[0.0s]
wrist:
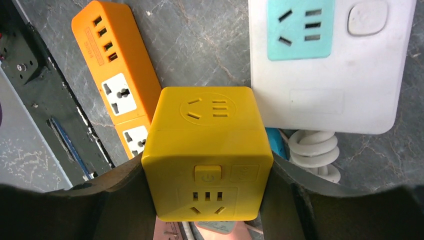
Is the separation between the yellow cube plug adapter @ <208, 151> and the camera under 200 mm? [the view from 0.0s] yes
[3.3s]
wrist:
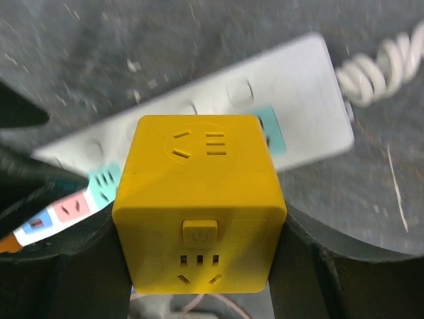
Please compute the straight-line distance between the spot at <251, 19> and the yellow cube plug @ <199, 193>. 169 mm
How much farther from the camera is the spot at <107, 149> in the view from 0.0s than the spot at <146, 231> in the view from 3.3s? 187 mm
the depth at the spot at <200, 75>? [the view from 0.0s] 189 mm
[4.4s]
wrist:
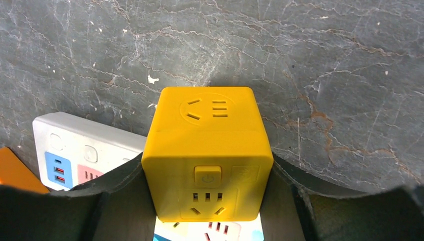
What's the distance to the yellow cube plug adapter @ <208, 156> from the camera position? 92 mm
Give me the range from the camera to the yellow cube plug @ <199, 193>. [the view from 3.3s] 96 mm
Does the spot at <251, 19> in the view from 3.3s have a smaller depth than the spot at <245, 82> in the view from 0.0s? no
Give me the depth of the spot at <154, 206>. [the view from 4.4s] 114 mm
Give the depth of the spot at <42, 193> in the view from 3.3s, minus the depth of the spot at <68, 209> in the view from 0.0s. 122 mm
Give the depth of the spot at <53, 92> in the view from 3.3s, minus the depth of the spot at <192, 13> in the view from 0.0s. 82 mm
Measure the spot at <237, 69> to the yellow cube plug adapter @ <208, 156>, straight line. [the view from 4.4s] 88 mm
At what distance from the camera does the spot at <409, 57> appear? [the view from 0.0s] 125 mm
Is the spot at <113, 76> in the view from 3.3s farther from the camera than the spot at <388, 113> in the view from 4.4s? yes
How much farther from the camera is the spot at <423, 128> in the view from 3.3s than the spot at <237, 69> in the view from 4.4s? 50 mm
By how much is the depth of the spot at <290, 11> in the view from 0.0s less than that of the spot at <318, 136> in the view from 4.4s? 35 mm
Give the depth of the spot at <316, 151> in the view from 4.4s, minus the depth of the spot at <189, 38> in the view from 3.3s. -69 mm
